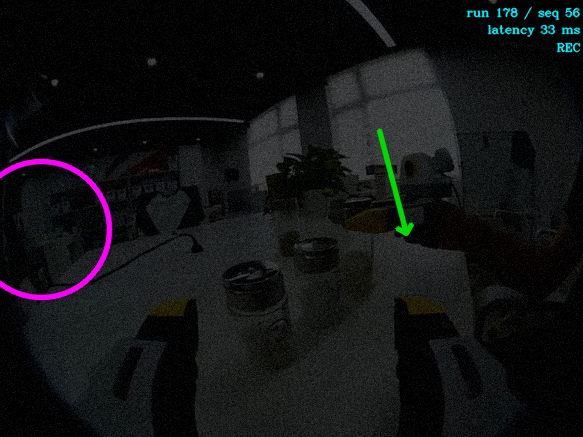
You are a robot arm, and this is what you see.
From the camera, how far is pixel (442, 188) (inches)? 8 inches
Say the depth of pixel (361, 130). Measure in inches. 91 inches
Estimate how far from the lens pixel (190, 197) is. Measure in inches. 42 inches
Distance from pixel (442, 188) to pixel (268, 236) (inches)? 20 inches
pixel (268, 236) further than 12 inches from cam yes
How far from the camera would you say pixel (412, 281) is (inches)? 9 inches
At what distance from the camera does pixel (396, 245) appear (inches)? 15 inches
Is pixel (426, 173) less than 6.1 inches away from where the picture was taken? no
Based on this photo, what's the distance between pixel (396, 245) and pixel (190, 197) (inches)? 44 inches
